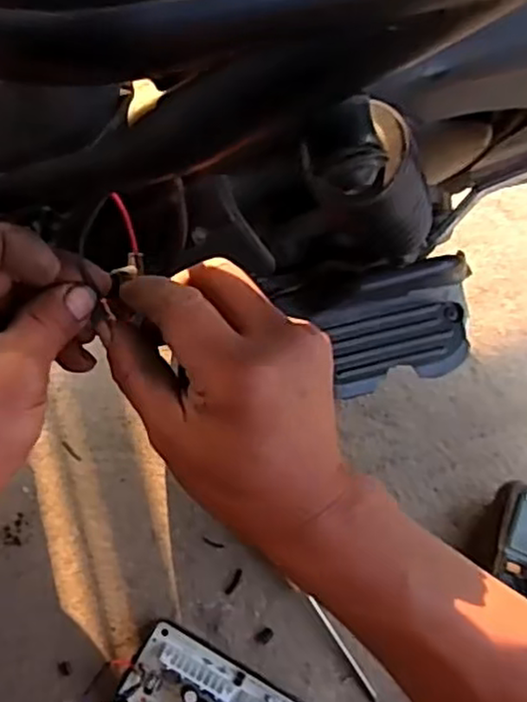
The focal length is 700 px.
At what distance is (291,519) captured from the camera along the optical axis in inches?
12.08

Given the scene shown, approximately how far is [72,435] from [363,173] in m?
0.429

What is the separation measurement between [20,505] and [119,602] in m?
0.120

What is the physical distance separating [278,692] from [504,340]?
0.396 meters

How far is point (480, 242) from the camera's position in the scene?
756 millimetres

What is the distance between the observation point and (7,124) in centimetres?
25.2

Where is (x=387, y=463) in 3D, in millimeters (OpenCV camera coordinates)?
(108, 106, 661)

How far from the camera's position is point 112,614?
56.2cm

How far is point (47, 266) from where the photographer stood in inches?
11.64

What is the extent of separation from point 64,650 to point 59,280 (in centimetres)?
37.2

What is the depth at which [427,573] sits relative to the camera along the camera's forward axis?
0.311m

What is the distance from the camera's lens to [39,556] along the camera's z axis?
0.564 meters

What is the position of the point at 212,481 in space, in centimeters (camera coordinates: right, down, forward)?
(-2.4, 5.9, 30.5)

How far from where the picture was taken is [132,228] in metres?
0.358

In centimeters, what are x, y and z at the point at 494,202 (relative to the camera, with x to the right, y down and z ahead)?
(22.7, -14.8, 76.7)

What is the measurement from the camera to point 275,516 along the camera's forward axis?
1.004 ft

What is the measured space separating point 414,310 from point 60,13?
391 millimetres
